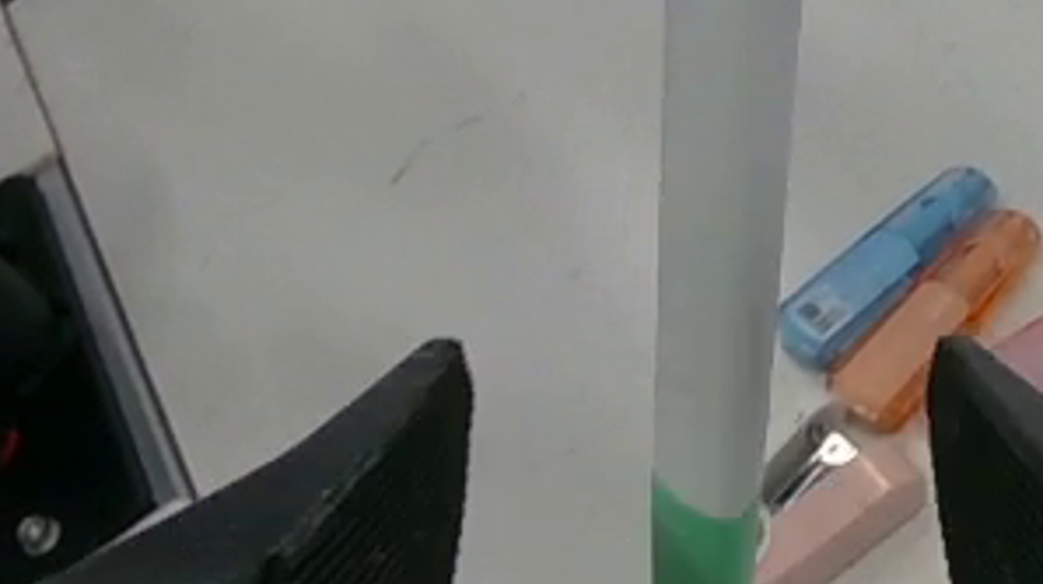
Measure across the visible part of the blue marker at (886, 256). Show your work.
Physical span ≈ 8.5 cm
Edge pixels: (789, 354), (974, 169)
Span in the image = √((974 − 789)² + (354 − 169)²) = 262 px
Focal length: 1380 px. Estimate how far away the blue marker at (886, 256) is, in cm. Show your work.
Depth = focal length × physical span / span in the image = 1380 × 8.5 / 262 = 44.8 cm
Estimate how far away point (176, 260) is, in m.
0.534
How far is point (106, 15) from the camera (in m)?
0.647
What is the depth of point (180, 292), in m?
0.522
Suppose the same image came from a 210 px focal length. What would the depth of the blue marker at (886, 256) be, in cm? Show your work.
Depth = focal length × physical span / span in the image = 210 × 8.5 / 262 = 6.8 cm
